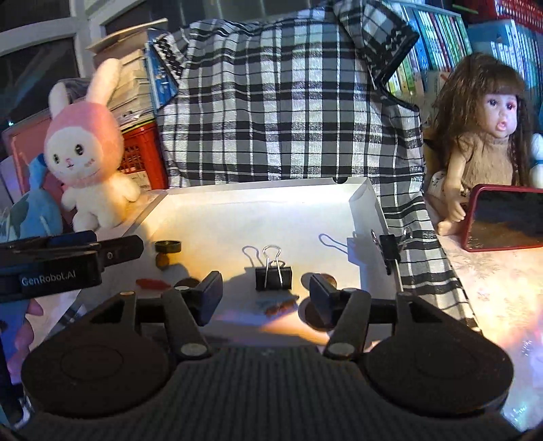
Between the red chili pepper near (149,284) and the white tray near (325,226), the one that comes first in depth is the red chili pepper.
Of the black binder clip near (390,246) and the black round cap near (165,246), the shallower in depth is the black binder clip.
